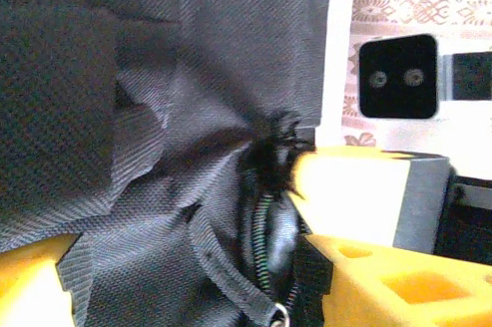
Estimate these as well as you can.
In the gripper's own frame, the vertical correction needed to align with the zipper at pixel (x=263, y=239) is 2.3 centimeters down.
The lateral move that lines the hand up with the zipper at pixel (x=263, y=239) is 1.8 centimeters right.
